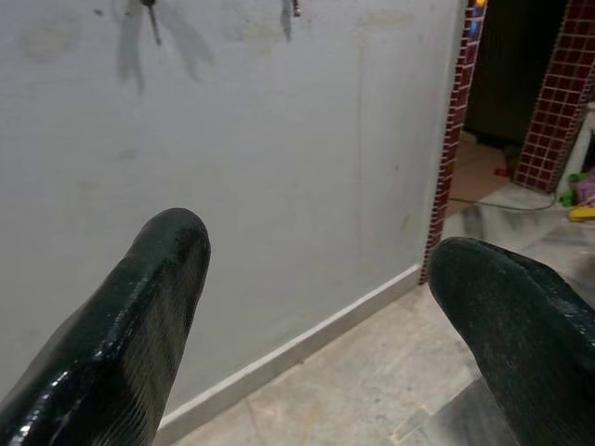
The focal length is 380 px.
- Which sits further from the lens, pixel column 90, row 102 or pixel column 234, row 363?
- Pixel column 234, row 363 is the farther one.
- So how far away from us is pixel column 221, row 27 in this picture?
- It's about 57.1cm away.
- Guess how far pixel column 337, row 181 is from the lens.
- I'd say 86.4cm.
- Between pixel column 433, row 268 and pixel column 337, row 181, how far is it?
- ~76.9cm
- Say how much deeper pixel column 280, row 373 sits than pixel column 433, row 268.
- Just about 91.1cm.
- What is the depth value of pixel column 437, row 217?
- I'd estimate 114.8cm.
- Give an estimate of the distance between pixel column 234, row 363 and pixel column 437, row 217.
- I'd say 71.5cm.
